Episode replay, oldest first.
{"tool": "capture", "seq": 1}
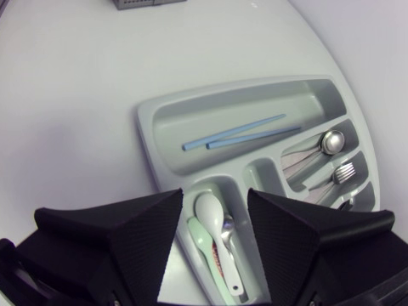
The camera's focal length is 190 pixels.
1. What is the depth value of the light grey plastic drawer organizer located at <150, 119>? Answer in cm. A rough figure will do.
roughly 18 cm
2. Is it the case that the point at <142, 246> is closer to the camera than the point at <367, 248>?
no
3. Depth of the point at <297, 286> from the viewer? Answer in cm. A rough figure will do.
roughly 5 cm
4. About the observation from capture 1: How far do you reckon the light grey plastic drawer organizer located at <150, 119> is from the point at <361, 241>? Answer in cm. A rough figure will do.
roughly 18 cm
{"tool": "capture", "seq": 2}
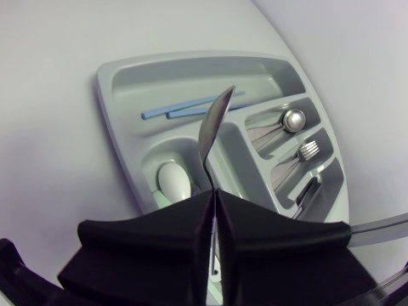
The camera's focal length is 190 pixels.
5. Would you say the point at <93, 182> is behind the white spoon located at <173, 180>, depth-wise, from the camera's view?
no
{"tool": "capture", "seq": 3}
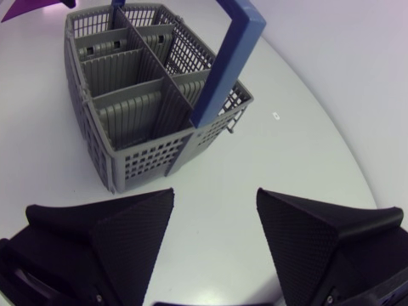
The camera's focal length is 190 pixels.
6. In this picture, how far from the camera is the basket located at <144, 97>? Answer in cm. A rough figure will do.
roughly 17 cm
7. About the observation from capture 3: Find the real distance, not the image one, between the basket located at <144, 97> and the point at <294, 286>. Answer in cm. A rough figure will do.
roughly 18 cm
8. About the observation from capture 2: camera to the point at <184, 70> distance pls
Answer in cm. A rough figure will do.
roughly 21 cm
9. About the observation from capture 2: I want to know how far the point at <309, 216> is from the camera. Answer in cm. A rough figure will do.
roughly 27 cm
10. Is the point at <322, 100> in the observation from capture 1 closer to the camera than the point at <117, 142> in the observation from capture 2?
no
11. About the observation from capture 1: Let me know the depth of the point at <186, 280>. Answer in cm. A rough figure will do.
roughly 18 cm
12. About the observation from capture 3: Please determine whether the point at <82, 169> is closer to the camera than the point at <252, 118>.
yes
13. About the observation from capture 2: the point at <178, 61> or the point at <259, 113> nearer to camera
the point at <178, 61>
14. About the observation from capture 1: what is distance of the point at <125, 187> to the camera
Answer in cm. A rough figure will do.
roughly 18 cm
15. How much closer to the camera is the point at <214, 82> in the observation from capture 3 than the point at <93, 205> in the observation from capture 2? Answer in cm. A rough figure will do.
3 cm
